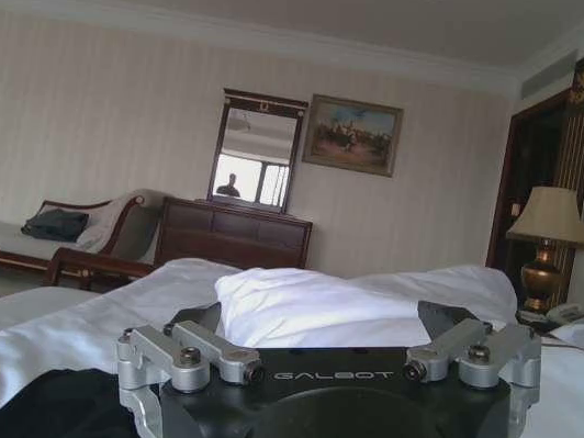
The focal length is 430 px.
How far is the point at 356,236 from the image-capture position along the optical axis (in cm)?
378.7

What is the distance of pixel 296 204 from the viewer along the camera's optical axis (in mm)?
3799

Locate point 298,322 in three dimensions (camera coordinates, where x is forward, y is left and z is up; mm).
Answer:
(489, -7, -116)

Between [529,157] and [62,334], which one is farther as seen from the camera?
[529,157]

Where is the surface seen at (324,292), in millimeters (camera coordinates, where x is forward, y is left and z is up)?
(515, -38, -87)

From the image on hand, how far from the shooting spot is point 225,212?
3328 millimetres

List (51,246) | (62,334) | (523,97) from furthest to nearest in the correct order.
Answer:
(523,97), (51,246), (62,334)

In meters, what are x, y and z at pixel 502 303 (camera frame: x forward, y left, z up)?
(1.254, -0.613, -0.246)

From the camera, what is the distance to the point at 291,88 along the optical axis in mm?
3796

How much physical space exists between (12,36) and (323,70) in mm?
2798

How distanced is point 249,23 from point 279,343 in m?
3.757

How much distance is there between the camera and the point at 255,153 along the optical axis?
3.764 meters

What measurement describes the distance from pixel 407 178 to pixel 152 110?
2335 millimetres

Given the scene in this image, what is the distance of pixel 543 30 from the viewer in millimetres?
2987

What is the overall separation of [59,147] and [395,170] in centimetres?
298.1

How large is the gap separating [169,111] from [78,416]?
144.21 inches

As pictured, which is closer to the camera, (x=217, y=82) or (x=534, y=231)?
(x=534, y=231)

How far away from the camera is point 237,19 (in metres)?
3.687

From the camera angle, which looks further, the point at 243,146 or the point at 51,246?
the point at 243,146

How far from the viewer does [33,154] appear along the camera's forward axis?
12.613ft

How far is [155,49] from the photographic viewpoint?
3820 mm

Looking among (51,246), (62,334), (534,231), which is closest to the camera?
(62,334)

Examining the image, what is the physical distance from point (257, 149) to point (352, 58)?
1.167 meters
